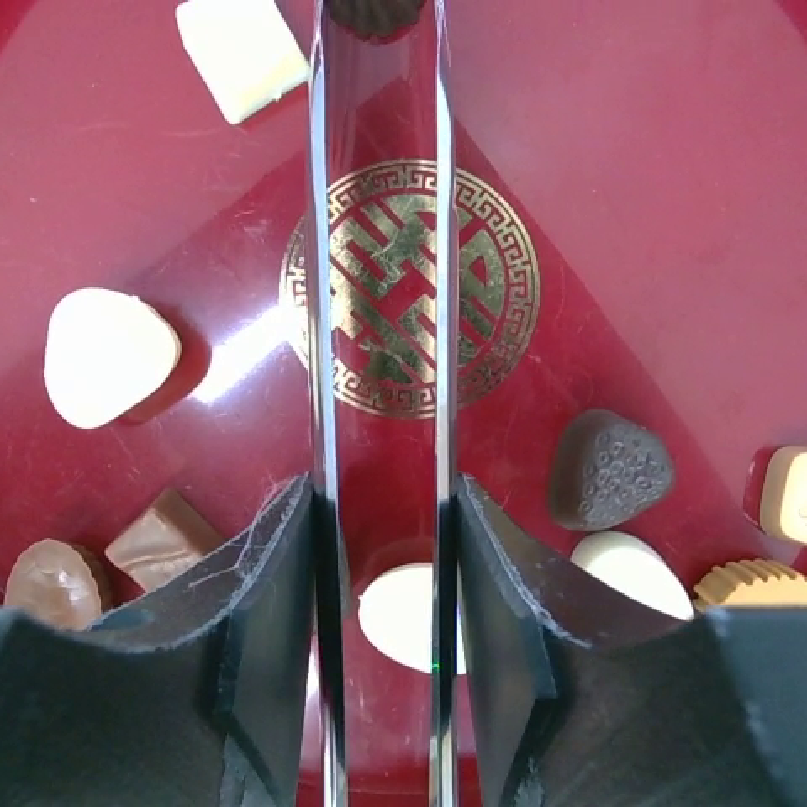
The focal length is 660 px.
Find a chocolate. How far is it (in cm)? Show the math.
Pixel: (611, 471)
Edge pixels: (554, 462), (671, 486)
Apparent size = sqrt((671 - 554)^2 + (486 - 462)^2) = 119 px
True size: about 3.0 cm
Distance from the camera = focal length * true size / apparent size = 660 * 3.0 / 119 = 16.6 cm
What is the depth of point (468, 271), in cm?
17.9
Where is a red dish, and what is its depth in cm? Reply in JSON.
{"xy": [696, 180], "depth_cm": 17.9}
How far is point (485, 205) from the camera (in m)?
0.178
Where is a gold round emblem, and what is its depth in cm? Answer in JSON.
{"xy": [384, 205], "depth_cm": 17.8}
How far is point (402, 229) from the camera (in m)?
0.178
